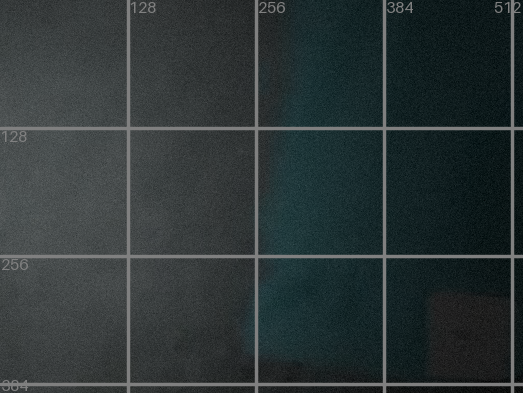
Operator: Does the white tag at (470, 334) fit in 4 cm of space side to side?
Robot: yes
